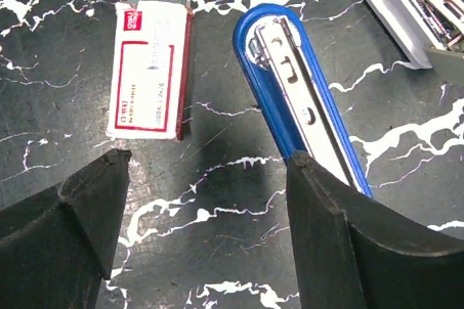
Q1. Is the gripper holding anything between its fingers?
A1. No, nothing

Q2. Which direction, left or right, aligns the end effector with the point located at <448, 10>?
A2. right

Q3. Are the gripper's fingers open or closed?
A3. The fingers are open, with a wide gap between them.

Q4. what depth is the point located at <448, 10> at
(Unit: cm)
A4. roughly 19.5 cm

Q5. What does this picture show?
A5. Two dark gripper fingers reach over a black marbled surface with a small white and red box, a long blue and silver object that looks like a stapler, and part of an open container in the corner.

